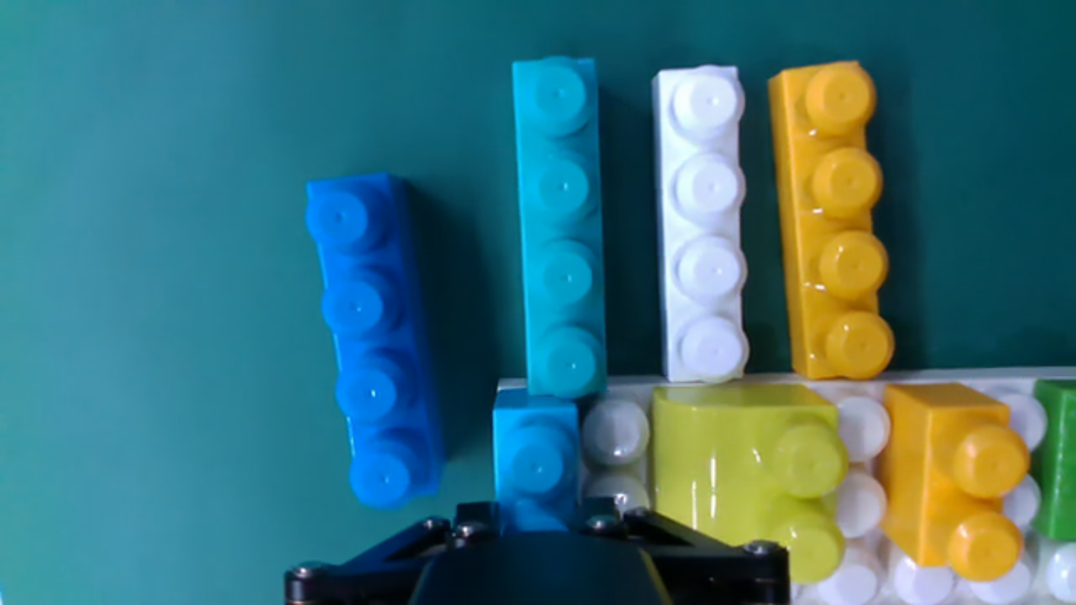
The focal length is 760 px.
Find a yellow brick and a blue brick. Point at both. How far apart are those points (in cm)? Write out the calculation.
Yellow brick: at (748, 447), depth: about 27.3 cm
Blue brick: at (357, 210), depth: about 26.6 cm
Gap in the image plane: about 16.2 cm
Depth gap = 27.3 - 26.6 = 0.7 cm
Total distance = sqrt(gap in the image plane^2 + depth gap^2) = sqrt(16.2^2 + 0.7^2) = 16.2 cm
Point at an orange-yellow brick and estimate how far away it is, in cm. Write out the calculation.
Location: (824, 93)
Edges: (820, 66), (845, 377)
Apparent span = sqrt((845 - 820)^2 + (377 - 66)^2) = 312 px
True span: about 12.1 cm
Distance from the camera = focal length * true span / apparent span = 760 * 12.1 / 312 = 29.5 cm
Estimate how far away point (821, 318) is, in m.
0.309
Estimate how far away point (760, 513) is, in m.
0.274
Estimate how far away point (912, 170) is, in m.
0.328
